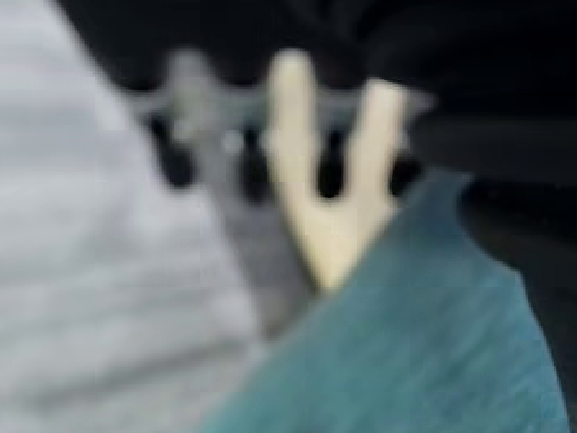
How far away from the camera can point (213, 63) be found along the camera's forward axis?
0.108m

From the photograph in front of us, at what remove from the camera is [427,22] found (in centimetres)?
6.7

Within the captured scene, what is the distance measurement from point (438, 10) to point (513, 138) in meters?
0.018

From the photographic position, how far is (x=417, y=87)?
76 millimetres

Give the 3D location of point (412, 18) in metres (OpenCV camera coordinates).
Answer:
(0.016, -0.025, 0.069)

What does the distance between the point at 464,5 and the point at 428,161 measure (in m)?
0.021

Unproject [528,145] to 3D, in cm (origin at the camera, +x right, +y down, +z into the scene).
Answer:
(2.9, -0.9, 6.3)

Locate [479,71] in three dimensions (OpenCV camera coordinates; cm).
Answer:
(2.4, -1.8, 6.6)

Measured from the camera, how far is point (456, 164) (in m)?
0.072

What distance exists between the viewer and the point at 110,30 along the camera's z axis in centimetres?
9.7

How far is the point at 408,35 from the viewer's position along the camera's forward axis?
0.070 metres

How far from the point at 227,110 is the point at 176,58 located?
0.087 ft

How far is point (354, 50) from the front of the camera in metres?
0.099

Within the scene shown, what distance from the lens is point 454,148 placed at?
0.071 metres

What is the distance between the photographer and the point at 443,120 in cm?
7.2

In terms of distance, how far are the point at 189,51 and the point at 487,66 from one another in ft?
0.198
